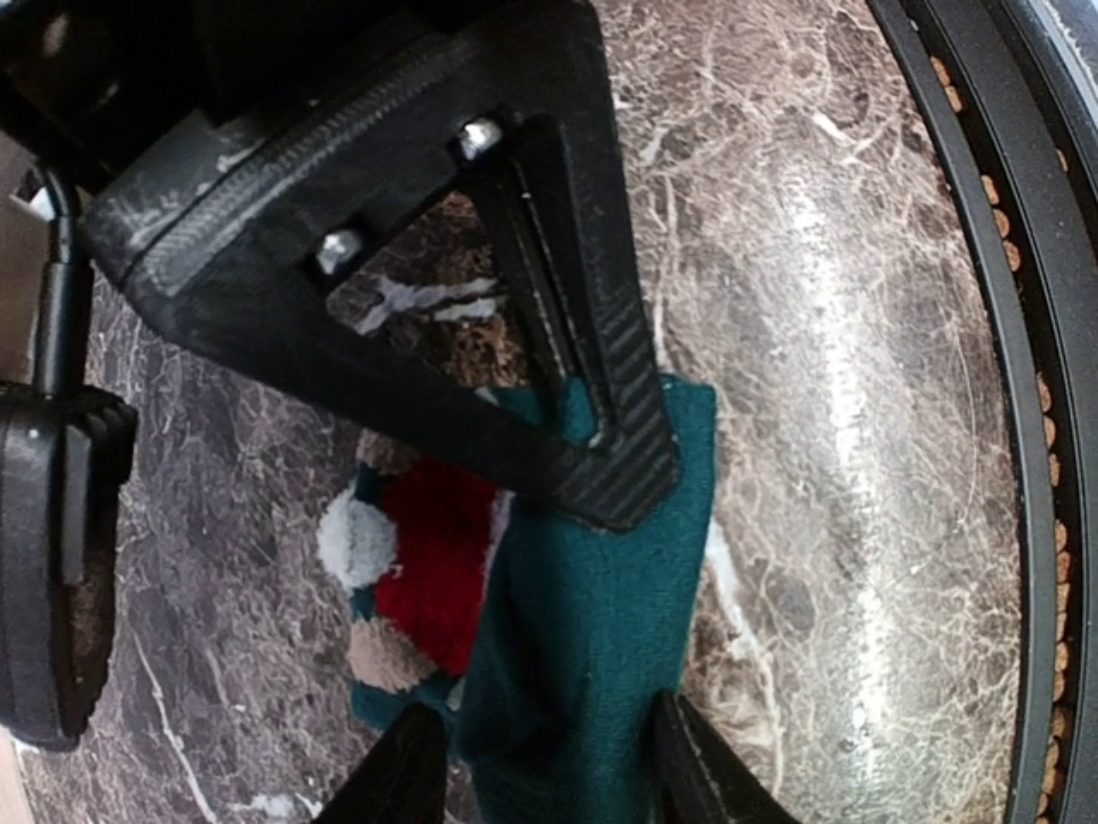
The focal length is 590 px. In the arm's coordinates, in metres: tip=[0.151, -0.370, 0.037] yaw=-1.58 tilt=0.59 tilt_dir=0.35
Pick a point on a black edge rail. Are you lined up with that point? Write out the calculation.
Black edge rail: pixel (958, 162)
Where the gripper would land: (547, 721)
Error right in the image ≈ 0.098 m
Error up in the image ≈ 0.112 m
Image right, in the arm's axes = (cos(yaw), sin(yaw)) = (cos(-1.58), sin(-1.58)) = (-0.009, -1.000)
Image up, in the arm's axes = (-sin(yaw), cos(yaw)) = (1.000, -0.009)
Move = error right × image right + error up × image up = 0.098 × (-0.009, -1.000) + 0.112 × (1.000, -0.009) = (0.111, -0.099) m
New position = tip + move = (0.151, -0.370) + (0.111, -0.099) = (0.262, -0.469) m
Distance to move = √(0.111² + (-0.099)²) = 0.149 m
Lined up (within 0.02 m)? 0.149 ≥ 0.02, so no
